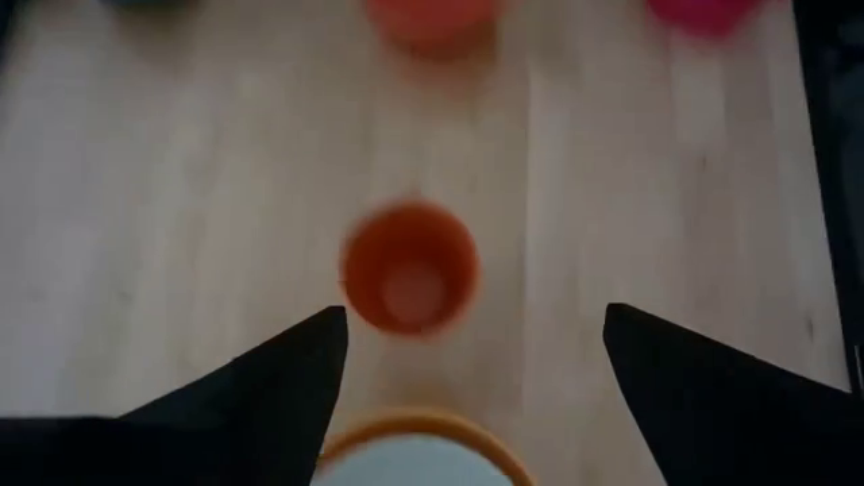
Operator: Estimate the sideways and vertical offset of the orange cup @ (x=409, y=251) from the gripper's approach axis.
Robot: left by 2.9 centimeters; down by 5.2 centimeters
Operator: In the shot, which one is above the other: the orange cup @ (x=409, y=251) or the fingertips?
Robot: the orange cup @ (x=409, y=251)
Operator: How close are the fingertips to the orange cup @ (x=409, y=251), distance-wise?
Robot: 19.8 centimeters
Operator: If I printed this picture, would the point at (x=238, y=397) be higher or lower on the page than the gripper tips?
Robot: lower
